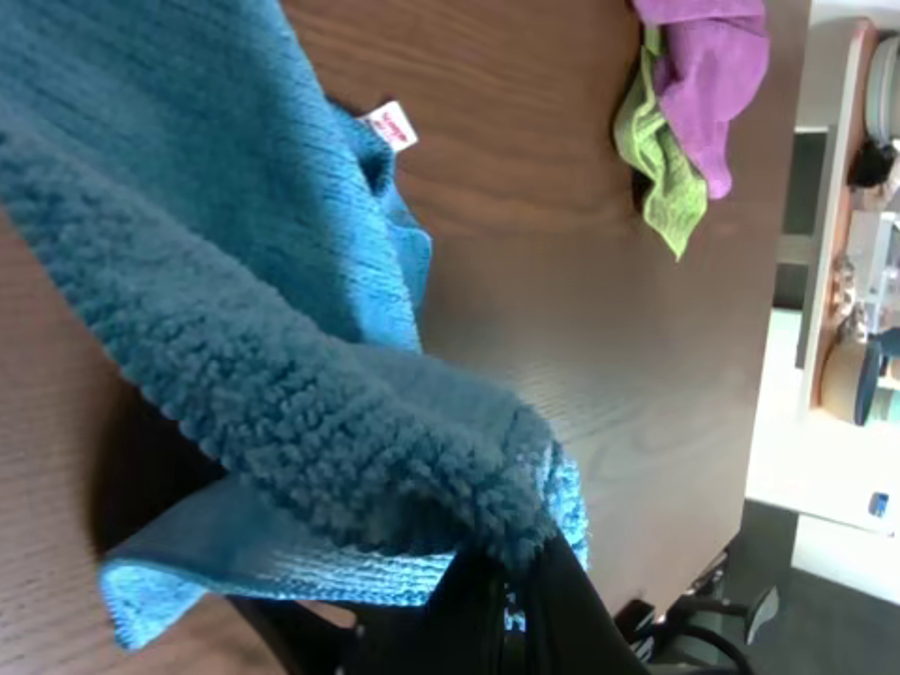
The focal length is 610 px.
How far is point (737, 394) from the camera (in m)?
0.817
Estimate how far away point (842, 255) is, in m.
1.120
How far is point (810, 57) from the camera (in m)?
1.077
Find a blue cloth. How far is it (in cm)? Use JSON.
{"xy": [180, 175], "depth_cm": 21.8}
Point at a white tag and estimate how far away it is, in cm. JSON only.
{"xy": [385, 119], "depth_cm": 28.8}
